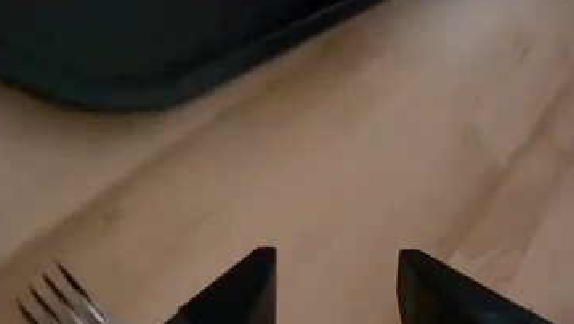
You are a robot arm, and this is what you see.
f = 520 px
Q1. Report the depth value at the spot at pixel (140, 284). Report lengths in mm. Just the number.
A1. 204

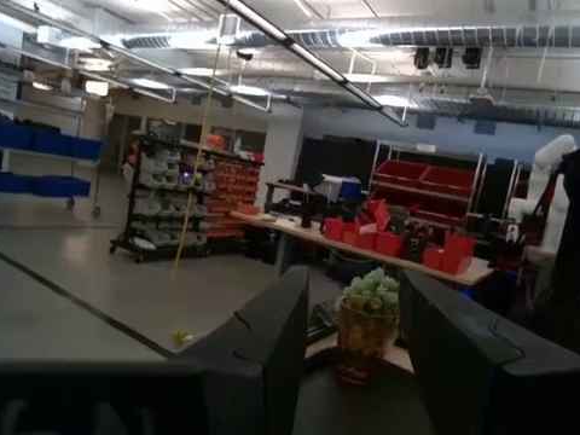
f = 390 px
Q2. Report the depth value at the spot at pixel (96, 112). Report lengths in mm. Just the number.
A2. 5284

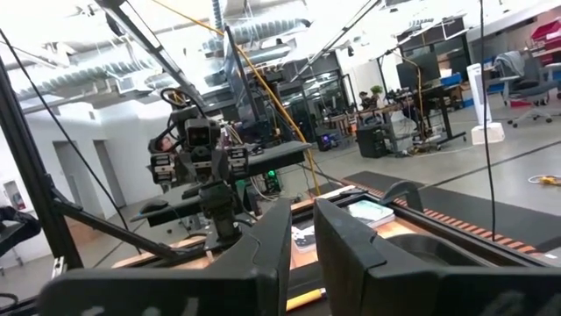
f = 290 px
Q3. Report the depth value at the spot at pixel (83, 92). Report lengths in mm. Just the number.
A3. 4208

